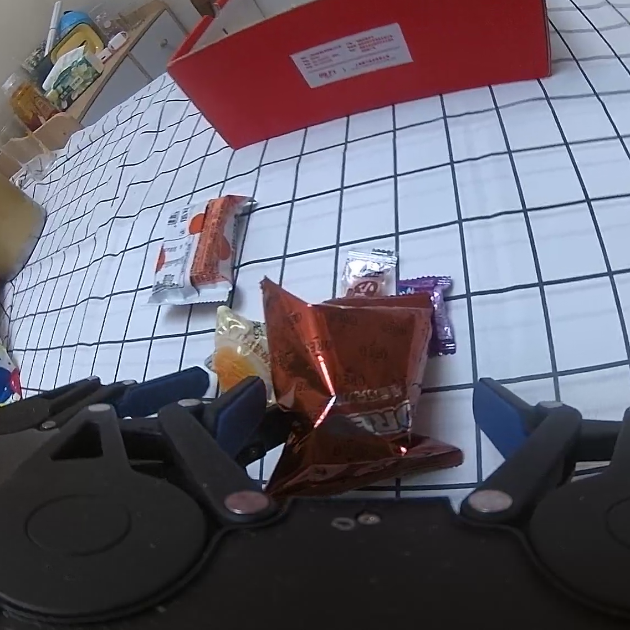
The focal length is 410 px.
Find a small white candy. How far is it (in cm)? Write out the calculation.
Location: (368, 276)
Edges: (342, 273), (396, 272)
Span in the image = √((396 − 342)² + (273 − 272)²) = 54 px
True span ≈ 2.9 cm
Depth = focal length × true span ÷ span in the image = 410 × 2.9 ÷ 54 = 22.0 cm
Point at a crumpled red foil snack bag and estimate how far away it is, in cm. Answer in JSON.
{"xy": [357, 353], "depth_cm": 13.5}
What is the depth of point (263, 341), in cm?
20.0
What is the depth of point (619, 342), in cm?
16.6
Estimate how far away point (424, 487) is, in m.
0.169
